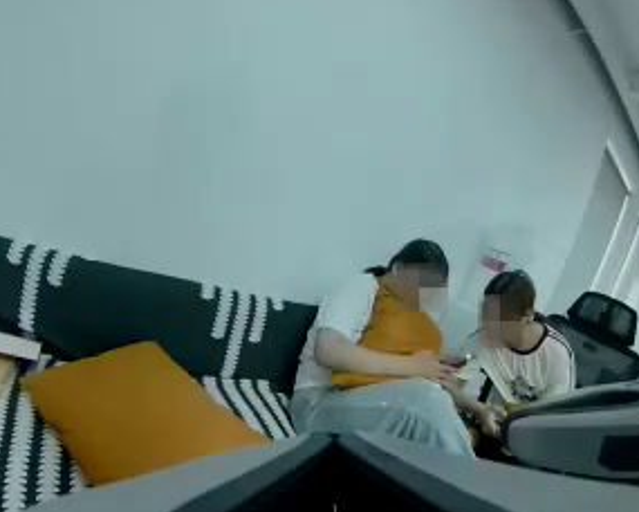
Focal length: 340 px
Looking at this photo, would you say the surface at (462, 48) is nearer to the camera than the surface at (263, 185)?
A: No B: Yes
A
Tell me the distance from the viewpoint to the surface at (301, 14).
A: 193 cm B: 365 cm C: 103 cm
C
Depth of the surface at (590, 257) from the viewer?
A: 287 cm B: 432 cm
A
